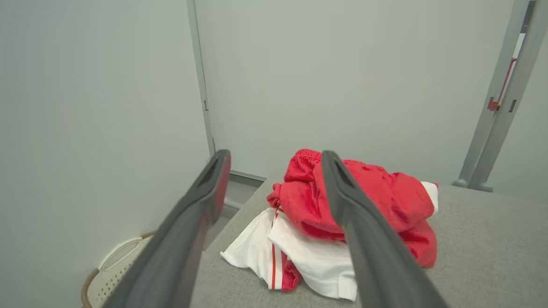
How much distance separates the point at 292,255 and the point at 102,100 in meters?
0.49

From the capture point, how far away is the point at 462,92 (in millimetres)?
617

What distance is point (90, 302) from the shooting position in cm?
49.6

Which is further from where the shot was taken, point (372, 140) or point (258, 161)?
point (258, 161)

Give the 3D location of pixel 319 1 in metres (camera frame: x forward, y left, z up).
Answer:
(0.657, -0.134, 0.457)

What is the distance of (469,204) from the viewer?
0.41 m

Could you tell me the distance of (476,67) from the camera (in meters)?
0.58

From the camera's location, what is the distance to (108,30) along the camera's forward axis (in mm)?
441

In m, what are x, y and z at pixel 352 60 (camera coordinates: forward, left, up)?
(0.690, -0.241, 0.289)

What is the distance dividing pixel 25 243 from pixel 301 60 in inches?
32.09

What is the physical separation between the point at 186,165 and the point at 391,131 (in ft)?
2.19

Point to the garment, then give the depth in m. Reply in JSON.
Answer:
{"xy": [390, 200], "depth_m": 0.276}

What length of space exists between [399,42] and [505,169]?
0.48m

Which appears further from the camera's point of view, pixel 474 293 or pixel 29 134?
pixel 29 134

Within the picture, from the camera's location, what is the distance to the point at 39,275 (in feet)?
1.39

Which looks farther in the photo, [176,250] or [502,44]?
[502,44]

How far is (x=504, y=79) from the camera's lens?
571 millimetres

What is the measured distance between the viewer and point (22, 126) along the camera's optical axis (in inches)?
14.13
